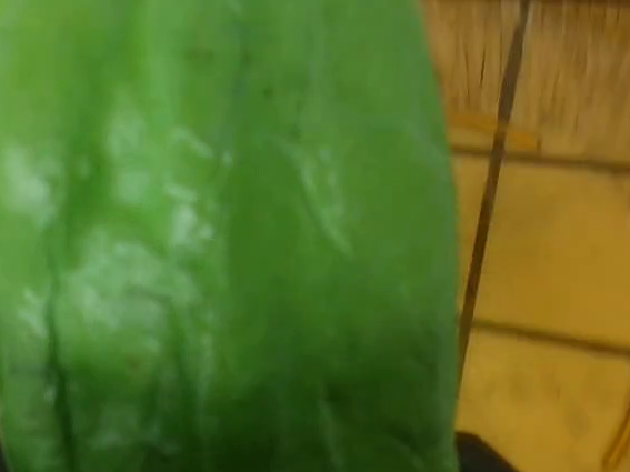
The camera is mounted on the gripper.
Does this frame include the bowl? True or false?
false
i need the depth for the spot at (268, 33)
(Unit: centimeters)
7.9
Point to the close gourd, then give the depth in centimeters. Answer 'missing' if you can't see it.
(202, 219), 7.7 cm
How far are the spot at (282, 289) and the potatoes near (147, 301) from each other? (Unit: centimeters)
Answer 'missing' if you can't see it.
missing
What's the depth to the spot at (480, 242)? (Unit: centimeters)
25.4
